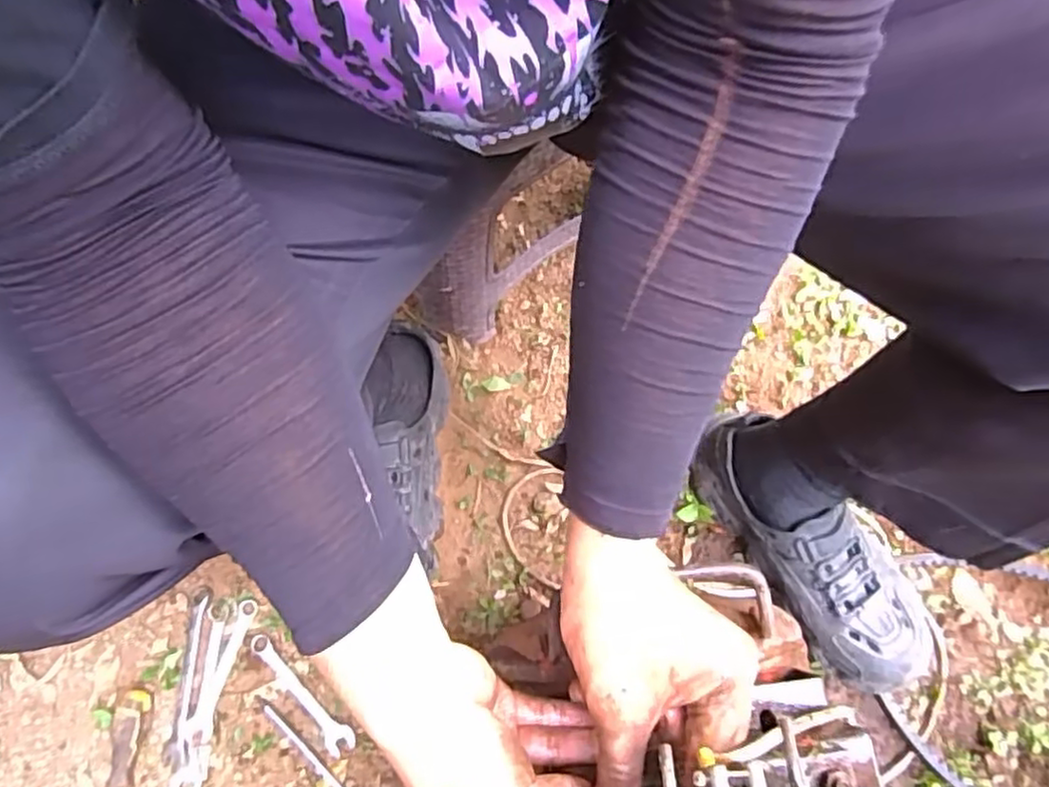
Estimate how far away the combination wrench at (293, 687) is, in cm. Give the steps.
Edge pixels: (258, 635), (348, 752)
True size parallel to the image plane ≈ 15.3 cm
Size in pixels = √((348 − 258)² + (752 − 635)²) = 148 px
Focal length ≈ 680 px
Depth = focal length × true size / size in pixels = 680 × 15.3 / 148 = 70.3 cm
